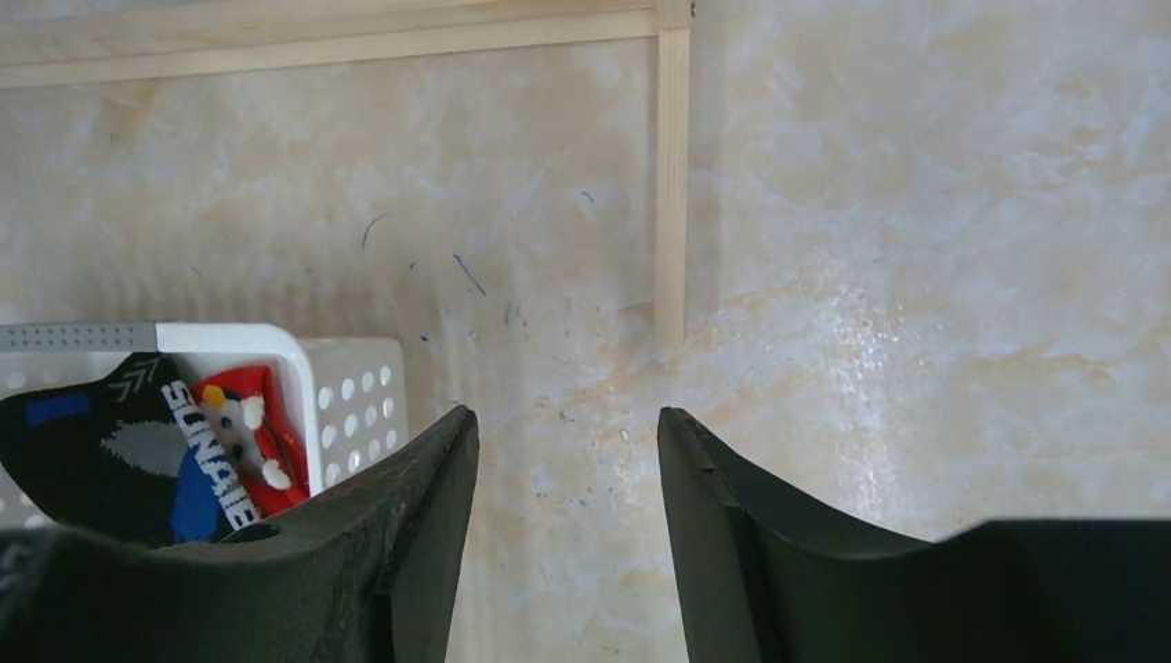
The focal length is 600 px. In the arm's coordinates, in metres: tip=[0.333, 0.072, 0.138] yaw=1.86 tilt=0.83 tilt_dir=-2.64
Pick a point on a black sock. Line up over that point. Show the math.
Black sock: at (111, 455)
Where the gripper would land: (635, 365)
Error right in the image ≈ -0.239 m
Error up in the image ≈ -0.045 m
Image right, in the arm's axes = (cos(yaw), sin(yaw)) = (cos(1.86), sin(1.86)) = (-0.285, 0.958)
Image up, in the arm's axes = (-sin(yaw), cos(yaw)) = (-0.958, -0.285)
Move = error right × image right + error up × image up = -0.239 × (-0.285, 0.958) + (-0.045) × (-0.958, -0.285) = (0.111, -0.216) m
Target = tip + move = (0.333, 0.072) + (0.111, -0.216) = (0.444, -0.144) m
Distance to move = √(0.111² + (-0.216)²) = 0.243 m
Already lined up (within 0.02 m)? 0.243 ≥ 0.02, so no
